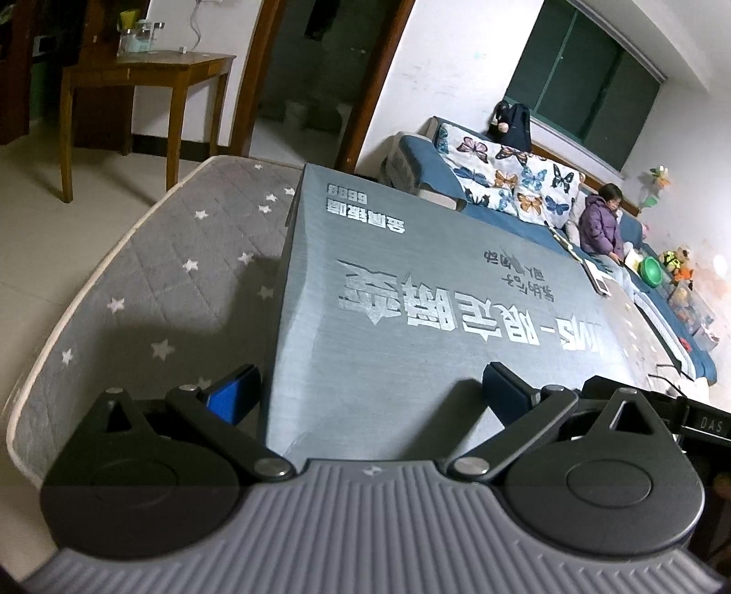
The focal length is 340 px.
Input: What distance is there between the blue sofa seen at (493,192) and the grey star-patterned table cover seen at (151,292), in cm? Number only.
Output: 189.5
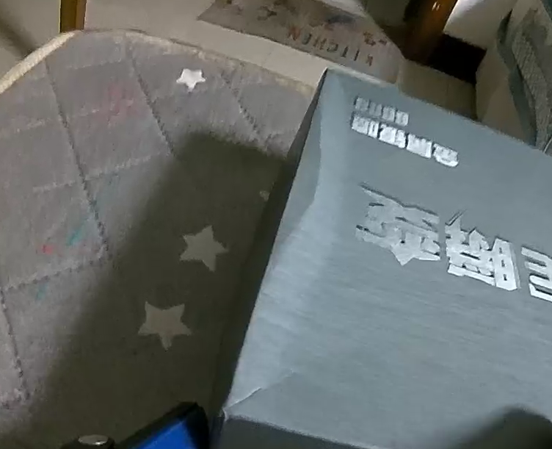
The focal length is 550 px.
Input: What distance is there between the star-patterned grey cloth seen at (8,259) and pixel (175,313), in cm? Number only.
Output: 7.5
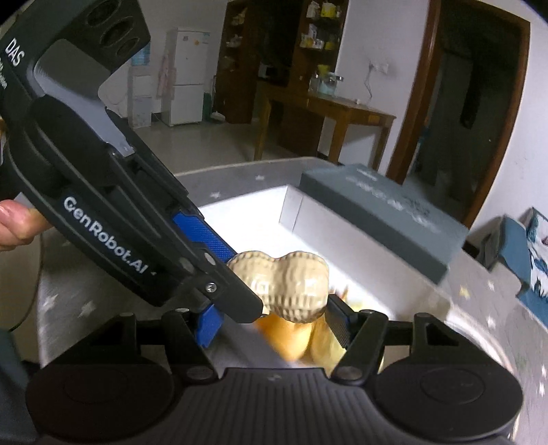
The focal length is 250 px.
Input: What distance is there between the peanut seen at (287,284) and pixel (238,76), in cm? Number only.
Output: 364.2
